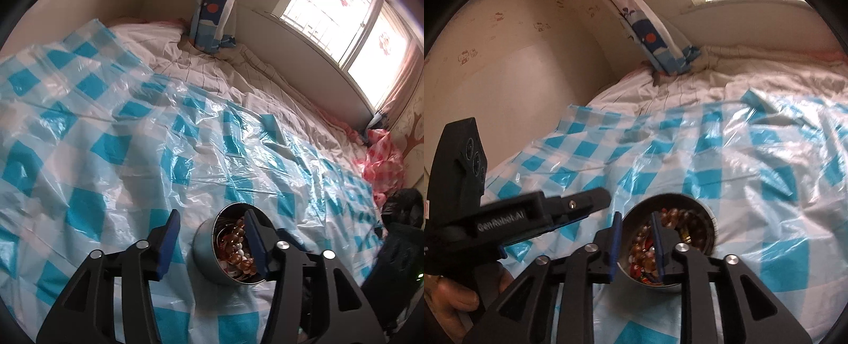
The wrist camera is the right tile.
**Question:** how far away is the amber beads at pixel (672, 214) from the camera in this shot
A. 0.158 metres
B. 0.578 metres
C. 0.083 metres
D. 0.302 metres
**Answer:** A

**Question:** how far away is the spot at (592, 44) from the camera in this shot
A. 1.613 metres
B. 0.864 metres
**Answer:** B

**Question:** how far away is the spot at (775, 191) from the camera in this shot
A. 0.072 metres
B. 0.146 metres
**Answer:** B

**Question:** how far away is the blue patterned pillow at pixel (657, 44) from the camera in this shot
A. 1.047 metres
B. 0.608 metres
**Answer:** B

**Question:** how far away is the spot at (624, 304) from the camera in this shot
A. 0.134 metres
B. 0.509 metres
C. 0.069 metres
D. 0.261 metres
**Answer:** A

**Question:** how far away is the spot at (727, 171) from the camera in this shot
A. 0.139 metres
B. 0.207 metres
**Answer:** B

